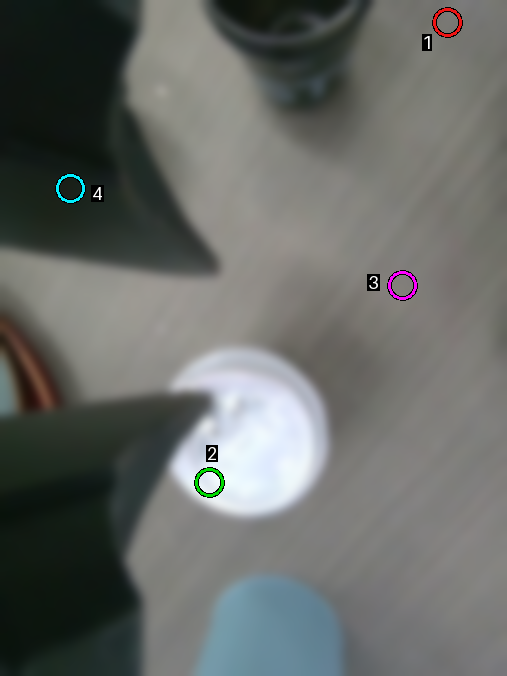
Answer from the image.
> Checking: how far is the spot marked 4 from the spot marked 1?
roughly 0.303 m
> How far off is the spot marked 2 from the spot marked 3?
roughly 0.181 m
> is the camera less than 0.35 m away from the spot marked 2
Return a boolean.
true
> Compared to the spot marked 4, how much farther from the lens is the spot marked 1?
roughly 0.194 m
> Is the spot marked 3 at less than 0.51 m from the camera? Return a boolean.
true
